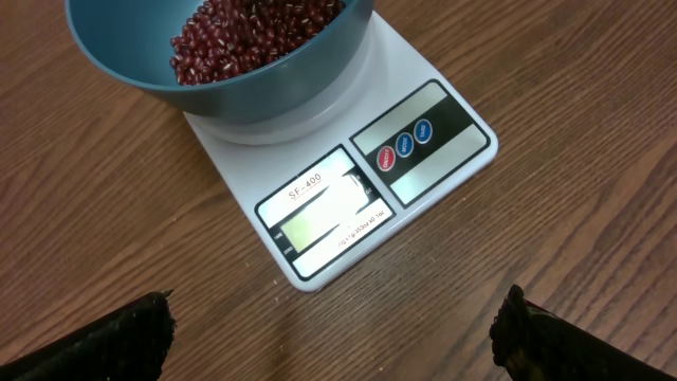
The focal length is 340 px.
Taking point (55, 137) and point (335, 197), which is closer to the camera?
point (335, 197)

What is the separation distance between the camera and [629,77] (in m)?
0.222

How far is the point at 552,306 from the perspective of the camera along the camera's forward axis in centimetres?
18.8

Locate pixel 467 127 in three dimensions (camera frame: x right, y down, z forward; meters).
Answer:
(0.077, -0.039, 0.209)

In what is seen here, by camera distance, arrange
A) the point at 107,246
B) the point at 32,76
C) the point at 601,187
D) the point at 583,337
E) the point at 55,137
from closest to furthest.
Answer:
the point at 583,337, the point at 601,187, the point at 107,246, the point at 55,137, the point at 32,76

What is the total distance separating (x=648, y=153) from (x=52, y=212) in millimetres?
409

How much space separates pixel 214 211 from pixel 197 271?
0.135 feet

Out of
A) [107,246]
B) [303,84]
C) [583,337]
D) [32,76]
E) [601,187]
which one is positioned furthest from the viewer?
[32,76]

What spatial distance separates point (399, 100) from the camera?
0.217 meters

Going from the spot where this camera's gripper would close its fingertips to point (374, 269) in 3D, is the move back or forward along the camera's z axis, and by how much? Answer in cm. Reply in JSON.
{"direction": "forward", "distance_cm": 11.3}

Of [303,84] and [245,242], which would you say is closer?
[303,84]

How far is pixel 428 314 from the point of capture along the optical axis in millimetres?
197

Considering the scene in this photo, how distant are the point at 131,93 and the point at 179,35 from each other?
8.3 cm

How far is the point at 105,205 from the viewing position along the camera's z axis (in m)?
0.251

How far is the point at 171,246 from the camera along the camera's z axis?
0.233 metres

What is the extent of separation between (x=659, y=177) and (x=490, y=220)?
0.332 feet

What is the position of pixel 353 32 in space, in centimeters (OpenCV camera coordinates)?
(0.7, -7.6, 16.3)

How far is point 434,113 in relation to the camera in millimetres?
213

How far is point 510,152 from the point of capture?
218 millimetres

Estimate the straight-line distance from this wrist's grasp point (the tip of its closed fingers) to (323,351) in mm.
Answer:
119

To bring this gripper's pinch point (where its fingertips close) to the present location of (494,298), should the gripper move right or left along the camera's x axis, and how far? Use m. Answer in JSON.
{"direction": "right", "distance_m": 0.089}

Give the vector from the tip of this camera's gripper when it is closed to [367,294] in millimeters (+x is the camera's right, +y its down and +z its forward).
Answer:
(17, 28, 109)

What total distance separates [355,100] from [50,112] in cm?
26.5

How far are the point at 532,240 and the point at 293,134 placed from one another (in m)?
0.156

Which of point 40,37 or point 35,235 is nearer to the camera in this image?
point 35,235

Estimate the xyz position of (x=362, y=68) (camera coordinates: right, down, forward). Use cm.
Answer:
(1.4, -7.7, 21.4)

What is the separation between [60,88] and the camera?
11.60 inches
